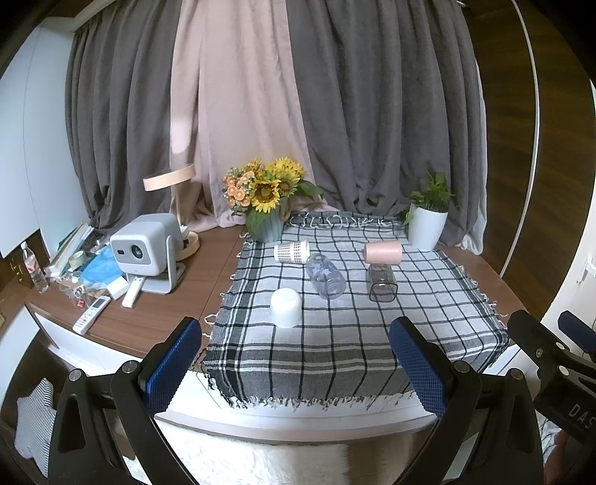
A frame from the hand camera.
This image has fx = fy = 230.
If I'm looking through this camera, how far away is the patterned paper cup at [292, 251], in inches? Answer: Roughly 24.5 in from the viewpoint.
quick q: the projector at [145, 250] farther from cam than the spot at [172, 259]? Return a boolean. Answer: False
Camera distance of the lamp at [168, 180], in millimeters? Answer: About 545 mm.
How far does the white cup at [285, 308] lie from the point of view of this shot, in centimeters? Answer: Close to 43.6 cm.
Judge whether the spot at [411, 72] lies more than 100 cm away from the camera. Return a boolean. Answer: False
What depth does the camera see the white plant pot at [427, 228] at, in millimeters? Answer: 664 mm.
